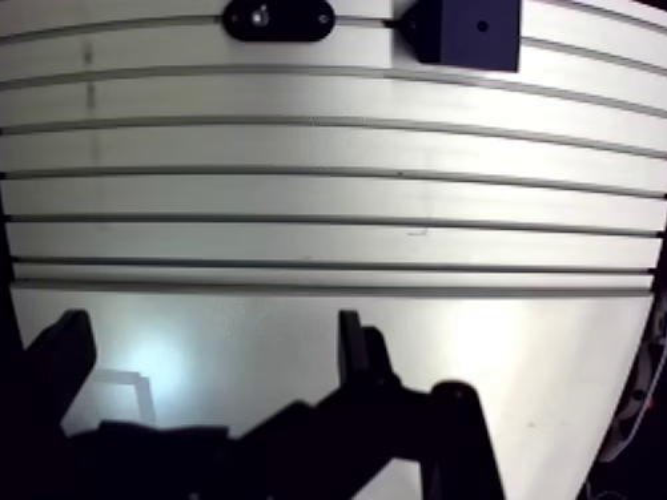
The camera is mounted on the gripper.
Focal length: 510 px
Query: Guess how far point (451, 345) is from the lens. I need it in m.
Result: 0.575 m.
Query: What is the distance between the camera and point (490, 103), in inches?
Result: 19.2 in.
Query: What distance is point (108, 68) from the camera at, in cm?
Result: 44.7 cm.
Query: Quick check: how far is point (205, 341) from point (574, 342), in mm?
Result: 448 mm.
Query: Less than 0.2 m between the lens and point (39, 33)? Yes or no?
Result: No.
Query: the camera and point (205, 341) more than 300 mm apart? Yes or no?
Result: Yes.
